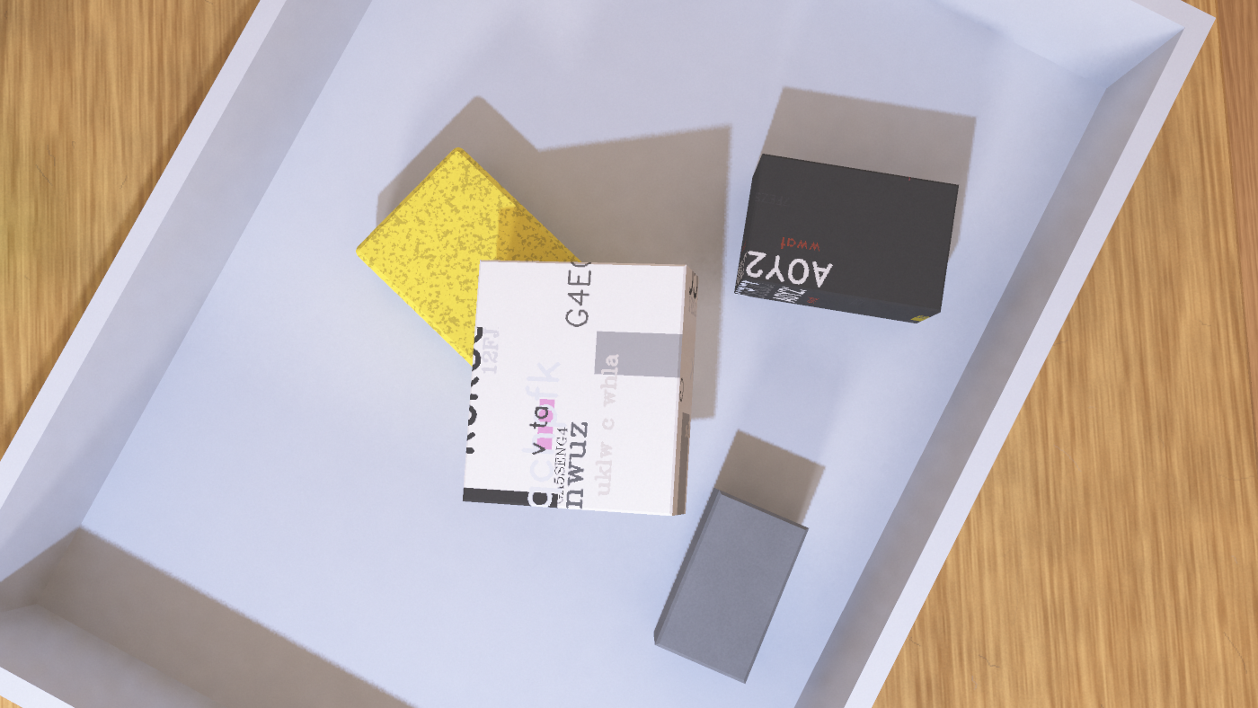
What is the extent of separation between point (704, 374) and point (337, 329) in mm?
149

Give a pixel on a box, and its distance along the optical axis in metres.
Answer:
[846,239], 0.454 metres

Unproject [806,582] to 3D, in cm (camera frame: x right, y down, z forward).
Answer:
(7.0, 9.0, 48.4)

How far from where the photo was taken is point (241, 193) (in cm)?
47.6

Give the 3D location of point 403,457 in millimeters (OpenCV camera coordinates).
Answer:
(-90, 41, 489)

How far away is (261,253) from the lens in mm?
496

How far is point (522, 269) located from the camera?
43.0 cm

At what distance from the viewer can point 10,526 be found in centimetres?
43.0

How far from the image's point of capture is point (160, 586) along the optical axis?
0.48m

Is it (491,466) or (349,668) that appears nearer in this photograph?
(491,466)

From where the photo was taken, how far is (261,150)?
47.3 centimetres

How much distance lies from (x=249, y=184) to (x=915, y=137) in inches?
10.50

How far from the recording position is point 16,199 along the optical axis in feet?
1.64

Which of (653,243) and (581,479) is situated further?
(653,243)

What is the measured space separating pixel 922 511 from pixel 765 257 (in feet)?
0.36

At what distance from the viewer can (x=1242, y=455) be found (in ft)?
1.61

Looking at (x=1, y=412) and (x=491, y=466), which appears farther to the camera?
(x=1, y=412)

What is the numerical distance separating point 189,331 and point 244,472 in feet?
0.20
